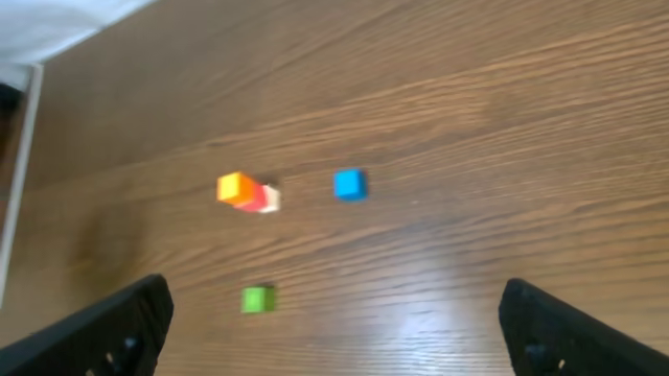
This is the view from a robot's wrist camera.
Is 20 centimeters more than the distance from the fingertips to the red cube? -> No
